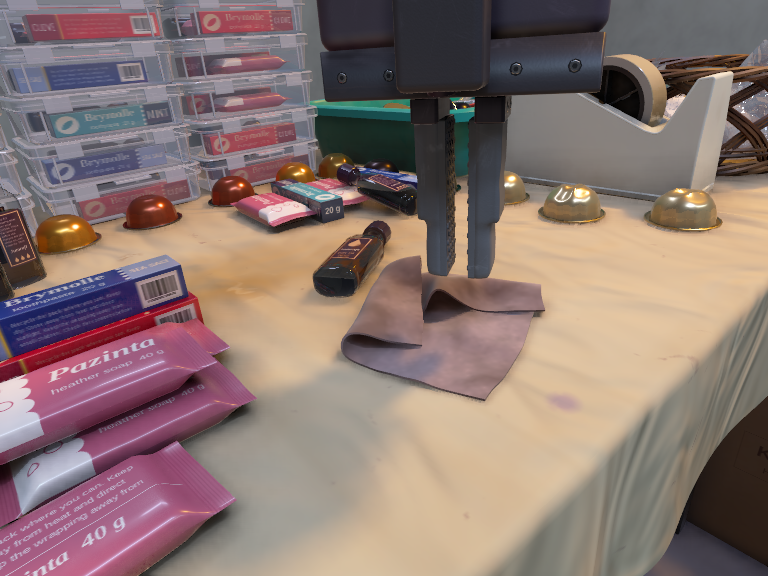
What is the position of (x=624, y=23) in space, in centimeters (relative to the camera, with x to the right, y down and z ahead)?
(94.8, -104.2, 198.1)

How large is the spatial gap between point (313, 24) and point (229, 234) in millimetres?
1505

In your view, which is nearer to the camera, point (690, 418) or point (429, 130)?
point (429, 130)

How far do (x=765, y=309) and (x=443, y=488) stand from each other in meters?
0.273

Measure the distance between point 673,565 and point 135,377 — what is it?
1061 millimetres

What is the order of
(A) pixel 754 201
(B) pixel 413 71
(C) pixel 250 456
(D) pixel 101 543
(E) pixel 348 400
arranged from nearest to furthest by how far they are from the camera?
(D) pixel 101 543 → (B) pixel 413 71 → (C) pixel 250 456 → (E) pixel 348 400 → (A) pixel 754 201

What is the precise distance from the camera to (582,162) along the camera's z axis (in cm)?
50.3

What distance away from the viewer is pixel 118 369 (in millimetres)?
206

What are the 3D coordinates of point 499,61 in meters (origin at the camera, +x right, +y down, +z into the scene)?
(0.043, -0.085, 0.189)

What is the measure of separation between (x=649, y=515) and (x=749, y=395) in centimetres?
17.8

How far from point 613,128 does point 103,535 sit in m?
0.494

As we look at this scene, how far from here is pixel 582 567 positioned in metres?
0.209

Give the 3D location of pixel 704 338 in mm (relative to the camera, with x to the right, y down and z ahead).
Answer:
(166, 26, 261)

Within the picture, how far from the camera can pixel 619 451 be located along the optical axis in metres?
0.208

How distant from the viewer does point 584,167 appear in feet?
1.652

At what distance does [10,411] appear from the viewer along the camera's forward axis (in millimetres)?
186

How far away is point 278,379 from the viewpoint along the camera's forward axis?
0.824 feet

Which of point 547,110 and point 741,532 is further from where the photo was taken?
point 741,532

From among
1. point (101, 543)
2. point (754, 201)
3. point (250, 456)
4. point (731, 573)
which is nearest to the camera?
point (101, 543)

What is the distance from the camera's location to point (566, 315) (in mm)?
290

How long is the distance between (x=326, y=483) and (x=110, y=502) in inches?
2.85

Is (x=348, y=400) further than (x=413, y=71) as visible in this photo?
Yes

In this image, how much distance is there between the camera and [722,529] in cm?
94.4
